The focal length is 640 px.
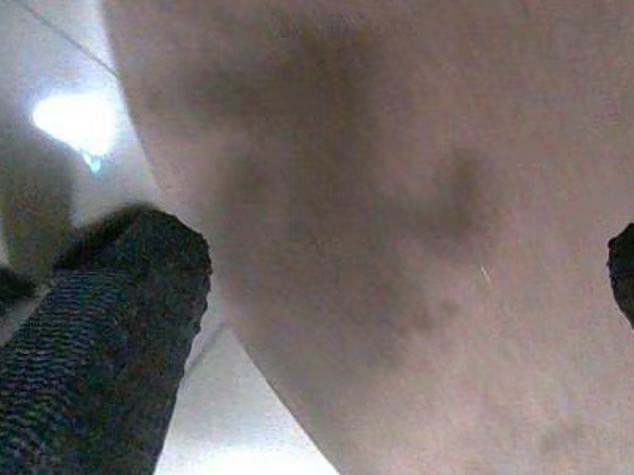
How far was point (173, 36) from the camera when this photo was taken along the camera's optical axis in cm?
20.7

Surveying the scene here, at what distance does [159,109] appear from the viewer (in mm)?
213

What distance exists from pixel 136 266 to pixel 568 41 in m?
0.18

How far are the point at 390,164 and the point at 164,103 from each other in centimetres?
7.7

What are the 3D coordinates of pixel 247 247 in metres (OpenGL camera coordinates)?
(-0.023, -0.003, -0.220)

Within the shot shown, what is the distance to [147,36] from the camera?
208 millimetres

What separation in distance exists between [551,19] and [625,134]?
4.9cm

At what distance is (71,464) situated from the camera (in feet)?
0.21

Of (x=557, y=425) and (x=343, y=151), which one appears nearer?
(x=343, y=151)

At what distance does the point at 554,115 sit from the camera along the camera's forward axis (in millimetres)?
212

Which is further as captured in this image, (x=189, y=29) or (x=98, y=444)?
(x=189, y=29)

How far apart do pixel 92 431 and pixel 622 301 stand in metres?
0.08

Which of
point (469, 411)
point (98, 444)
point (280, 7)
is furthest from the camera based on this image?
point (469, 411)

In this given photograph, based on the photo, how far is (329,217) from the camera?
0.706 feet

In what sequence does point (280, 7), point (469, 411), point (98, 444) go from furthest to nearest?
point (469, 411) > point (280, 7) > point (98, 444)

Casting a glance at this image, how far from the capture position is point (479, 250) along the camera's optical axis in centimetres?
22.0

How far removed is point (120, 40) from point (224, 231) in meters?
0.07

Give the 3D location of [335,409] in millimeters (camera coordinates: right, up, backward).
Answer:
(7, -63, -238)

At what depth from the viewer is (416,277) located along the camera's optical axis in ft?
0.72

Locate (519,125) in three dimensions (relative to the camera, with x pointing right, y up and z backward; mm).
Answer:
(69, 38, -211)

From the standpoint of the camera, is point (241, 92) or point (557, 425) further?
point (557, 425)

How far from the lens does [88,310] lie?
7.3 cm

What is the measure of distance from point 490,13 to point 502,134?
0.04 meters
